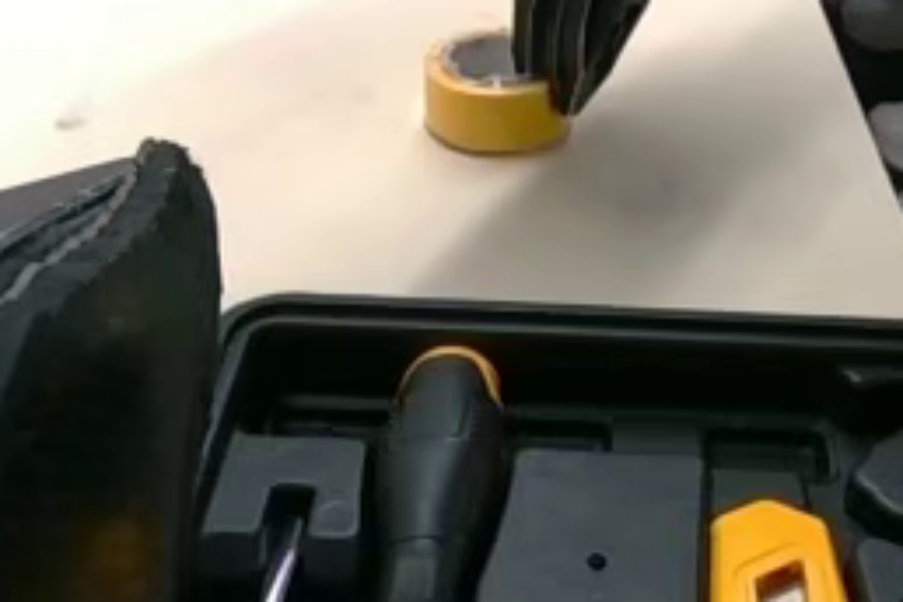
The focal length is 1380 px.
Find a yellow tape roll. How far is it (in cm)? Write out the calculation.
Position in the image: (484, 110)
Edge pixels: (425, 94), (547, 94)
Apparent span = 547 − 425 = 122 px
Physical span ≈ 3.6 cm
Distance from the camera = focal length × physical span / apparent span = 1380 × 3.6 / 122 = 40.7 cm
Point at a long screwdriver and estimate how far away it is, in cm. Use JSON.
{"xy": [439, 467], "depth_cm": 26.9}
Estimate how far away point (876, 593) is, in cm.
25.7
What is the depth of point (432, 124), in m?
0.415
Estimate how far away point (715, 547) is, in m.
0.269
